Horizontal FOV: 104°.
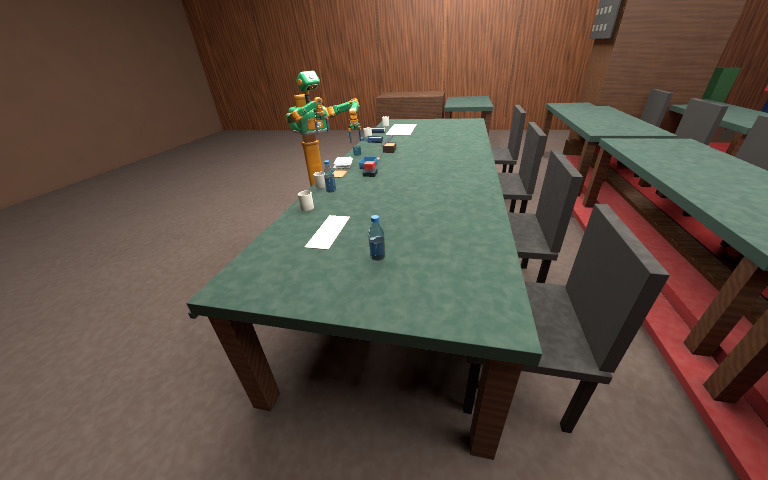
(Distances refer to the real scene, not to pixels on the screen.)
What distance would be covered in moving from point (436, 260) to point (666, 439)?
4.291 feet

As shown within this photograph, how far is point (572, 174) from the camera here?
158.0 centimetres

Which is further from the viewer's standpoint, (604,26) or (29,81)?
(29,81)

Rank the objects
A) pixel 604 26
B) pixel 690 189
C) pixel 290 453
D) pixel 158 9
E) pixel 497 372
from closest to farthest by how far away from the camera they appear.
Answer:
pixel 497 372, pixel 290 453, pixel 690 189, pixel 604 26, pixel 158 9

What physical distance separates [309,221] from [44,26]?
5.864m

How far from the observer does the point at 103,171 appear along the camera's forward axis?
16.815 ft

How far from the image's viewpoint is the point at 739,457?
3.929ft

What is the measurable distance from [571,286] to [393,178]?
125.4 cm

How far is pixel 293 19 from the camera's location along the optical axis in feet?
19.738

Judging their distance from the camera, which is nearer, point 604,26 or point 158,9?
point 604,26

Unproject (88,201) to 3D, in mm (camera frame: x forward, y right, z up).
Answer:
(4080, -3967, 517)

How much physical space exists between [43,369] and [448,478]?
2403 millimetres

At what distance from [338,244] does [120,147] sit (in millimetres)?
6138

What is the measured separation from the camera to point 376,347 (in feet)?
6.060

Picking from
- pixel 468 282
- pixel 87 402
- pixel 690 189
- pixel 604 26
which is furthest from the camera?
pixel 604 26

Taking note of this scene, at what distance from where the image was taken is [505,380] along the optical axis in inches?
40.32

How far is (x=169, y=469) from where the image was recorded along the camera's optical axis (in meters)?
1.351

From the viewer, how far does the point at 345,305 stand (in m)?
1.092

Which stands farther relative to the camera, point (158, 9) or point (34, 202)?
point (158, 9)

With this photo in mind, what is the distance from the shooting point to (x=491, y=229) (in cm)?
148.3

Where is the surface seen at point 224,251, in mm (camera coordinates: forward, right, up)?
(2852, -1497, -108)

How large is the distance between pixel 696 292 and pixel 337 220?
2207 millimetres

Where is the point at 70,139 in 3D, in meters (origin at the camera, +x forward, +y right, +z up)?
(4.656, -4.803, 1.540)
